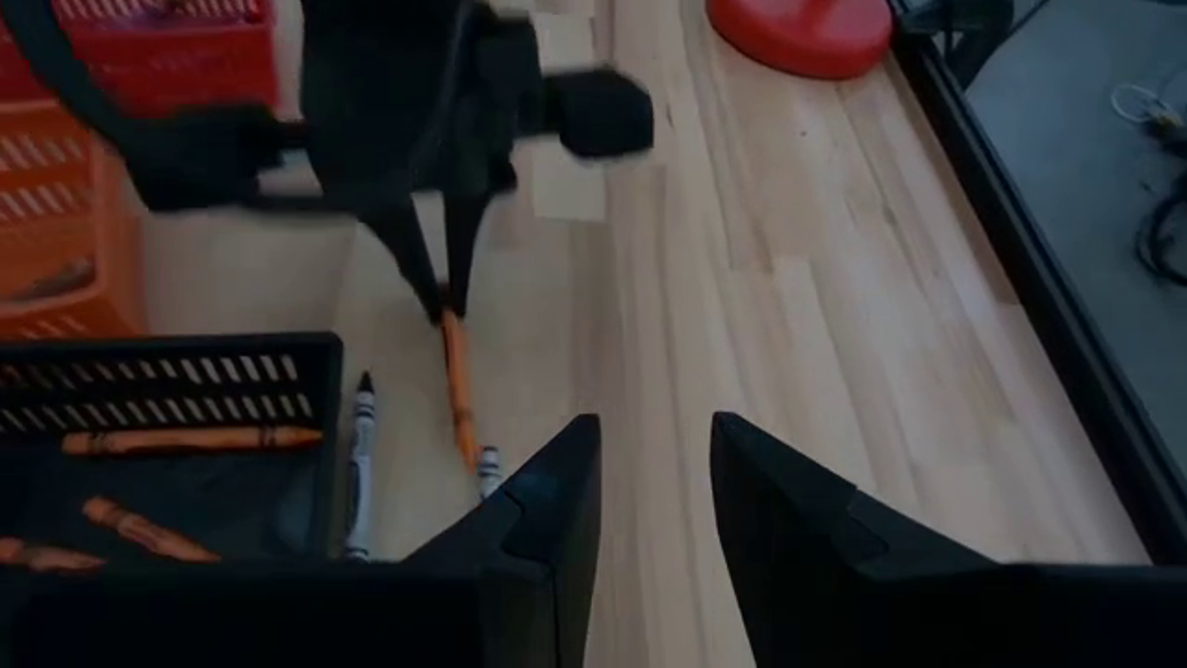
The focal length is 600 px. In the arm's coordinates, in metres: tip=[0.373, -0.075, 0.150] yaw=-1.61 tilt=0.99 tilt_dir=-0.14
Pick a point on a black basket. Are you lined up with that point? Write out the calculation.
Black basket: at (245, 501)
Spot straight below the gripper: (566, 610)
Error right in the picture ~ -0.128 m
Error up in the picture ~ 0.034 m
Picture right, in the arm's axes = (cos(yaw), sin(yaw)) = (cos(-1.61), sin(-1.61)) = (-0.039, -0.999)
Picture up, in the arm's axes = (-sin(yaw), cos(yaw)) = (0.999, -0.039)
Move = error right * picture right + error up * picture up = -0.128 * (-0.039, -0.999) + 0.034 * (0.999, -0.039) = (0.039, 0.127) m
Target = tip + move = (0.373, -0.075) + (0.039, 0.127) = (0.412, 0.052) m
Length of the move = sqrt(0.039**2 + 0.127**2) = 0.133 m
Lined up (within 0.02 m)? 0.133 >= 0.02, so no
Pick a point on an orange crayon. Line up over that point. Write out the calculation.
Orange crayon: at (104, 513)
Spot straight below the gripper: (566, 610)
Error right in the picture ~ -0.173 m
Error up in the picture ~ 0.025 m
Picture right, in the arm's axes = (cos(yaw), sin(yaw)) = (cos(-1.61), sin(-1.61)) = (-0.039, -0.999)
Picture up, in the arm's axes = (-sin(yaw), cos(yaw)) = (0.999, -0.039)
Move = error right * picture right + error up * picture up = -0.173 * (-0.039, -0.999) + 0.025 * (0.999, -0.039) = (0.032, 0.172) m
Target = tip + move = (0.373, -0.075) + (0.032, 0.172) = (0.405, 0.097) m
Length of the move = sqrt(0.032**2 + 0.172**2) = 0.175 m
Lined up before the move (within 0.02 m)? 0.175 >= 0.02, so no
